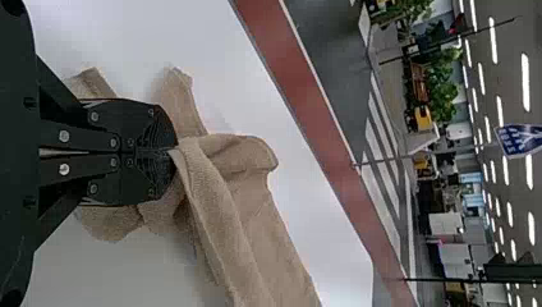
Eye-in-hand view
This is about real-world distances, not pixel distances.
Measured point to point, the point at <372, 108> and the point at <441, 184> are 4.31 m apart.
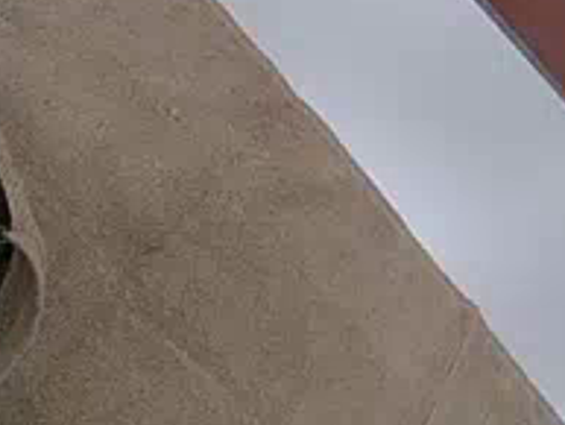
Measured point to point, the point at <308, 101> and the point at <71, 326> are 0.20 m apart.
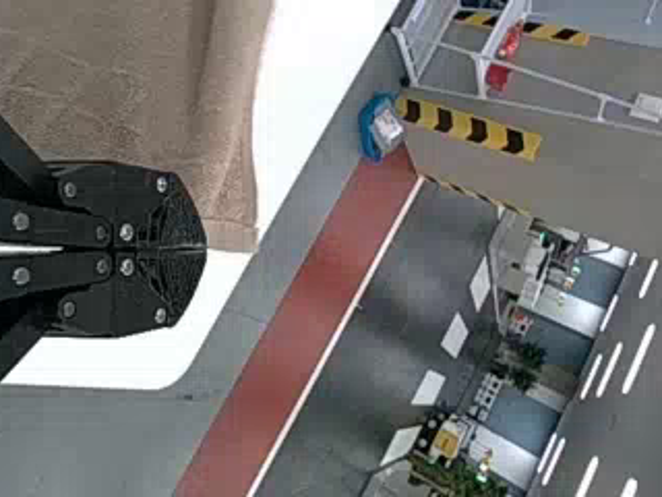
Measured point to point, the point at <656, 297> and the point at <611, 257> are 3.23 m apart.
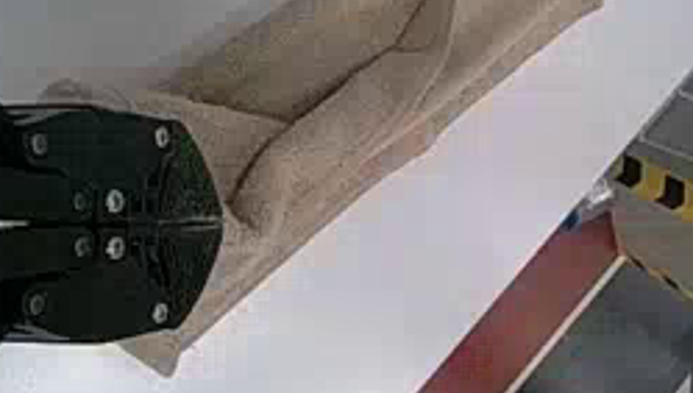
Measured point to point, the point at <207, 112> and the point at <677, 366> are 6.19 m apart.
